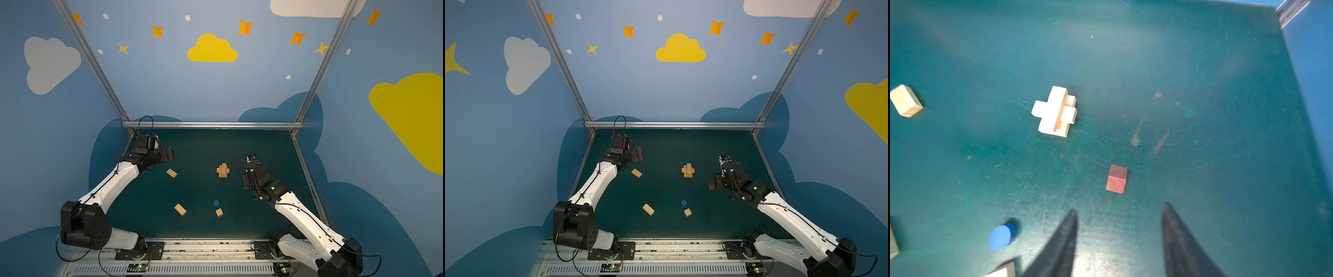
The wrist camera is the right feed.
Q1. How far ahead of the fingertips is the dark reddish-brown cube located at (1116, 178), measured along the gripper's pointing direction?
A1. The dark reddish-brown cube located at (1116, 178) is 5.0 in ahead.

